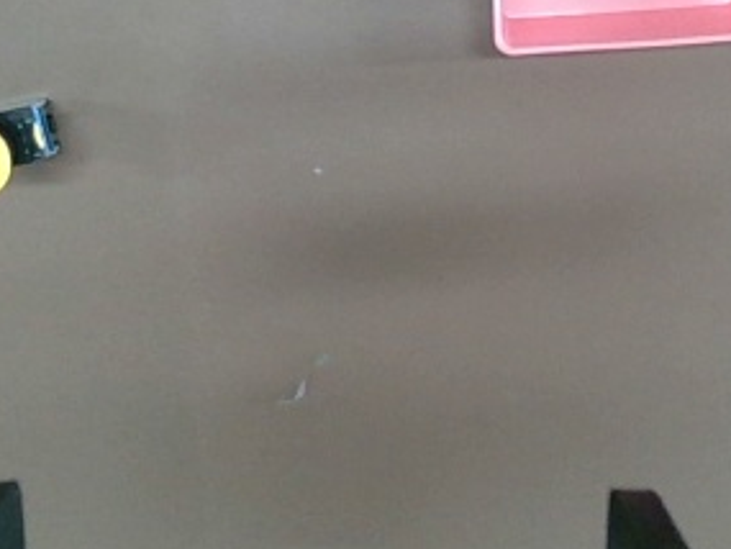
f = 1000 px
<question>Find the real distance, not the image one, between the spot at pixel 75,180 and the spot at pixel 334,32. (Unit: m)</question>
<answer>It comes to 0.170 m.</answer>
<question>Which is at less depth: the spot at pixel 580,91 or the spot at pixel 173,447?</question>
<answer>The spot at pixel 580,91.</answer>
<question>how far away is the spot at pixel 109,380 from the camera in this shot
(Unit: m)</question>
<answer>The camera is 0.606 m from the spot at pixel 109,380.</answer>
